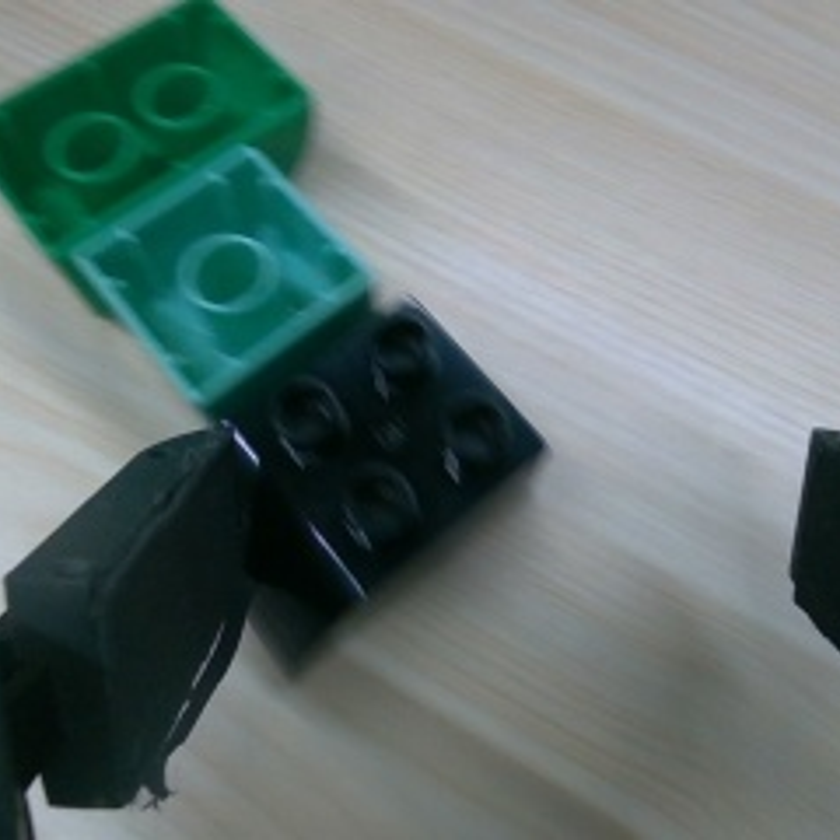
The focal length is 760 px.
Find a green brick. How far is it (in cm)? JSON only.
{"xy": [176, 96], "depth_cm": 12.7}
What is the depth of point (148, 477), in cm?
7.8
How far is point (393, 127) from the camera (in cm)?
15.1
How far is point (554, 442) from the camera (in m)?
0.127
